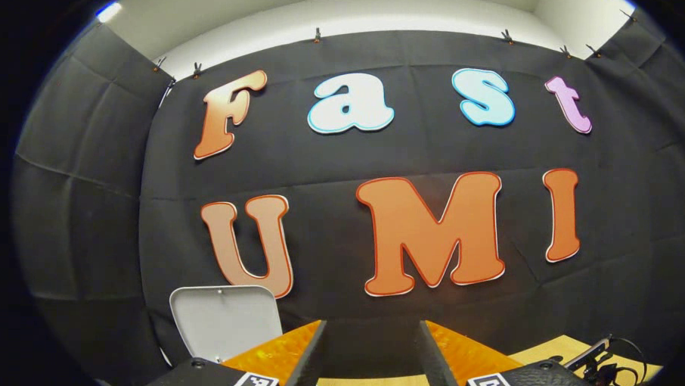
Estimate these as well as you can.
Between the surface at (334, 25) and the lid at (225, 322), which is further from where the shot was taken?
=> The surface at (334, 25).
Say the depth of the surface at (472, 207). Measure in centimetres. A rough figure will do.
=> Approx. 54 centimetres.
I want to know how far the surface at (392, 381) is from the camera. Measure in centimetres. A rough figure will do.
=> Approx. 52 centimetres.
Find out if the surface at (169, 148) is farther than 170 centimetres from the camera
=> Nope.
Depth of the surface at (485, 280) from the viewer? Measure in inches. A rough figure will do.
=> Approx. 20 inches.
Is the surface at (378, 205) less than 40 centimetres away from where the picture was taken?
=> Nope.
